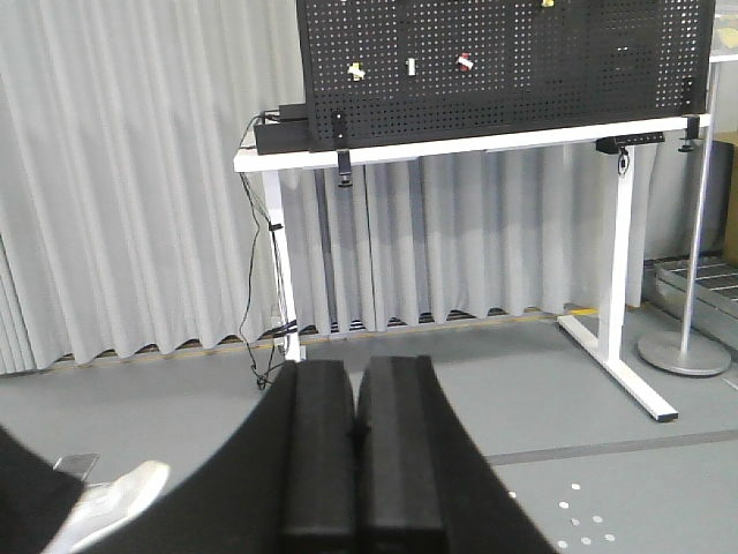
- How far does the camera sit from the spot at pixel (x=76, y=387)?
- around 203cm
- How far into the scene is the spot at pixel (x=713, y=371), counting from the camera?
- around 182cm
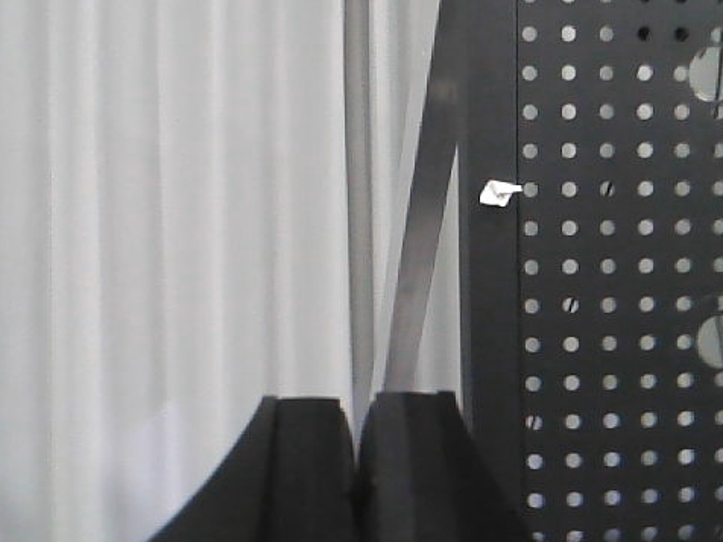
- How far does the camera sit from the spot at pixel (x=34, y=377)?
- around 94cm
- How far into the scene is the spot at pixel (x=374, y=94), counting from the camera?
- around 88cm
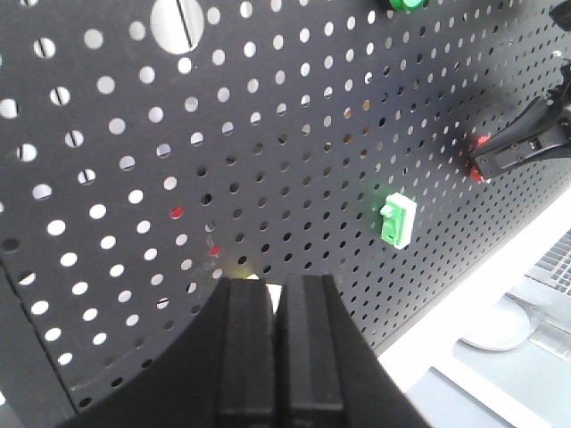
- How far does the camera sit from the spot at pixel (x=324, y=404)?
- around 7cm
- How far into the scene is the spot at pixel (x=328, y=96), counting from the camera?
- around 24cm
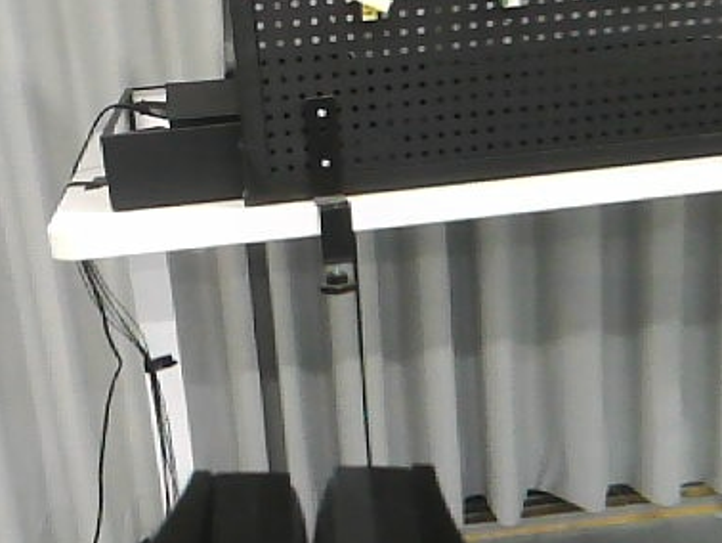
- How far does the camera sit from the spot at pixel (x=461, y=473)?
- around 179cm
- How far into the scene is the spot at pixel (x=298, y=266), counting from the camera?
- around 159cm
